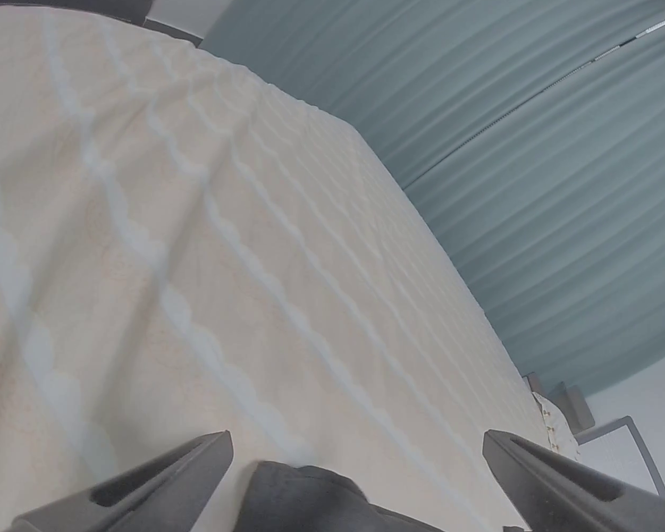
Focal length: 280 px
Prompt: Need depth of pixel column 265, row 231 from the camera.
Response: about 23.9cm

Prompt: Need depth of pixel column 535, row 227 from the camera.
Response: about 113.3cm

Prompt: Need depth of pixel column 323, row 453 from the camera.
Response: about 14.7cm

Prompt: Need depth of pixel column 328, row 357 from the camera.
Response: about 20.4cm

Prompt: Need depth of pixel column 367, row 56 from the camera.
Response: about 121.4cm

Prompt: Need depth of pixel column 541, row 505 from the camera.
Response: about 4.2cm

